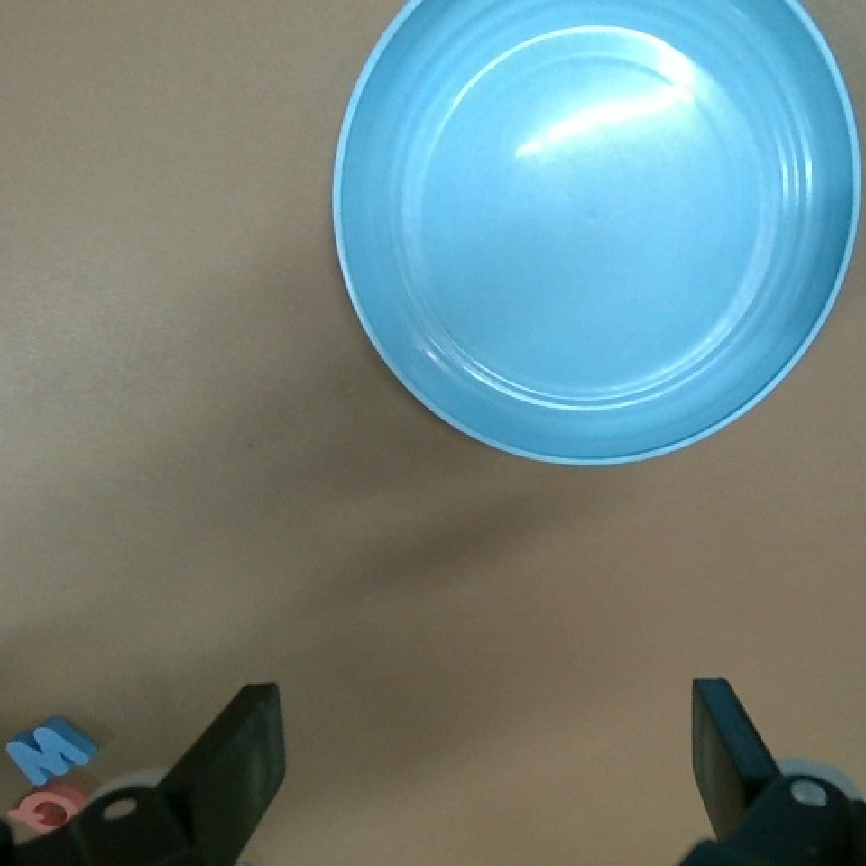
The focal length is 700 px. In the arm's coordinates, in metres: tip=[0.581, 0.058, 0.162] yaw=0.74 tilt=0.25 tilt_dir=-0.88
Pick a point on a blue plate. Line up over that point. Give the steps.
Blue plate: pixel (596, 197)
Going straight down, the gripper lands at: (509, 457)
Error right in the image ≈ 0.036 m
Error up in the image ≈ 0.104 m
Image right, in the arm's axes = (cos(yaw), sin(yaw)) = (cos(0.74), sin(0.74)) = (0.738, 0.674)
Image up, in the arm's axes = (-sin(yaw), cos(yaw)) = (-0.674, 0.738)
Move = error right × image right + error up × image up = 0.036 × (0.738, 0.674) + 0.104 × (-0.674, 0.738) = (-0.044, 0.101) m
Target = tip + move = (0.581, 0.058) + (-0.044, 0.101) = (0.537, 0.159) m
Length of the move = √((-0.044)² + 0.101²) = 0.110 m
Lined up already (within 0.02 m)? 0.110 ≥ 0.02, so no
